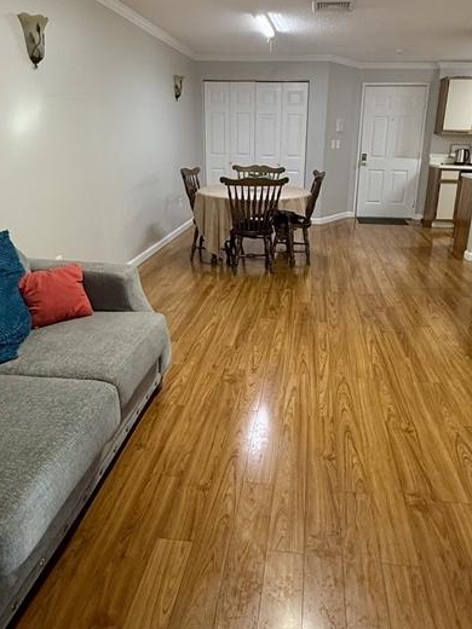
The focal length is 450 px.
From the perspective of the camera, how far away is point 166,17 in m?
4.18

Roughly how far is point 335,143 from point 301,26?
223 cm

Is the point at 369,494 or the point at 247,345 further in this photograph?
the point at 247,345

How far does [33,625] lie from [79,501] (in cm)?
36

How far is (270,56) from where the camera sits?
234 inches

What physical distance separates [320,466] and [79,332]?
1197mm

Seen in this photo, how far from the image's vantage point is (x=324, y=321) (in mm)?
3385

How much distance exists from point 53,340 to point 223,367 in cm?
105

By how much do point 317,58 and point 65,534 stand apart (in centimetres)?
618

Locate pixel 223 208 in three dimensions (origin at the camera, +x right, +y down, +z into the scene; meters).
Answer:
(-0.12, -1.04, 4.38)

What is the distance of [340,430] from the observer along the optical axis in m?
2.16

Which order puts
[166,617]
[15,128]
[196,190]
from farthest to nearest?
[196,190] → [15,128] → [166,617]

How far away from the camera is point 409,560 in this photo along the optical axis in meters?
1.51

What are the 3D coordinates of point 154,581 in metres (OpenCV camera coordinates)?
(-0.25, 0.82, 1.48)

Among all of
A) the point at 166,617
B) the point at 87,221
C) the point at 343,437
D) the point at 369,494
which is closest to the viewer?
the point at 166,617

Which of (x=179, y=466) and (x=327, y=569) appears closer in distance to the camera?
(x=327, y=569)

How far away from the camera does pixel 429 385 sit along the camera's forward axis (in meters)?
2.53

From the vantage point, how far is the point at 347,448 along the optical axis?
2.05 m

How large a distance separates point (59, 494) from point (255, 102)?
6.14 m

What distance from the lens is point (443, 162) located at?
6.47 m

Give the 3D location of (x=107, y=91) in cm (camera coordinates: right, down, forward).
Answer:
(-108, -189, 377)

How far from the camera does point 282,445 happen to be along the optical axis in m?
2.06

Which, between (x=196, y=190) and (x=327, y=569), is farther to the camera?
(x=196, y=190)
